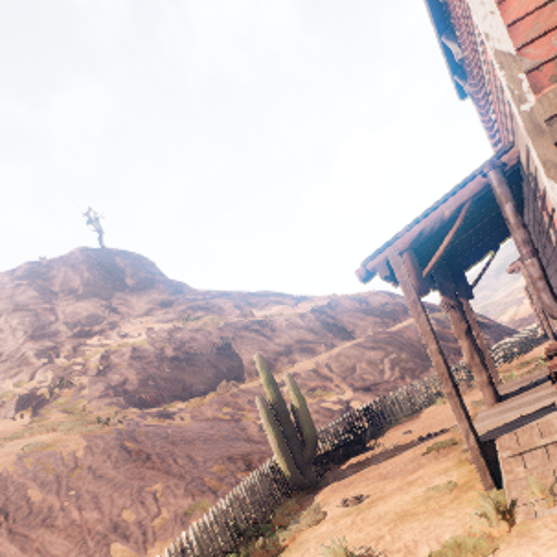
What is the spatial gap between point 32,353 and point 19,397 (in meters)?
6.70

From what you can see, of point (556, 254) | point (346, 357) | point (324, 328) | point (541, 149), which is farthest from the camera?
point (324, 328)

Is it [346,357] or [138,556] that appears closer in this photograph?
[138,556]

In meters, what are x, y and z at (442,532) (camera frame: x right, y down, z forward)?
(1.89, 2.95, 6.27)

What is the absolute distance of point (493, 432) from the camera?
24.2 feet

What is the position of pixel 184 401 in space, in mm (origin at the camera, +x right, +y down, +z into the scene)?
(-4277, 5853, 26893)

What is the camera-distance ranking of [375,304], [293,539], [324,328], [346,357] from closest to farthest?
[293,539]
[346,357]
[324,328]
[375,304]

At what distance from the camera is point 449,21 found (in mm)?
9985

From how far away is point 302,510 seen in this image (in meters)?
11.1

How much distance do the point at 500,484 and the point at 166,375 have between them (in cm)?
2334

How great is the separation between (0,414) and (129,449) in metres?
11.6

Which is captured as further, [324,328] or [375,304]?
[375,304]

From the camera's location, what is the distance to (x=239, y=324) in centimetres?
3352

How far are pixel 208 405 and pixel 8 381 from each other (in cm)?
1155

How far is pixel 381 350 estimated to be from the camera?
27968mm

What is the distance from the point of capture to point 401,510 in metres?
7.97

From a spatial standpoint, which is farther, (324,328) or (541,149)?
(324,328)

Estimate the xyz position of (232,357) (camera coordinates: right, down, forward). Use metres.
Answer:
(-2.41, 4.48, 31.58)

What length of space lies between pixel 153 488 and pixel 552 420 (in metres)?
10.8

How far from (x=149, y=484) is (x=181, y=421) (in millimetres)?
7240

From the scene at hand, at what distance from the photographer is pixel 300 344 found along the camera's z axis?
1261 inches

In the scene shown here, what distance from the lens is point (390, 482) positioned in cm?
1022

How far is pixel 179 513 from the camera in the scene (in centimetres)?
1336
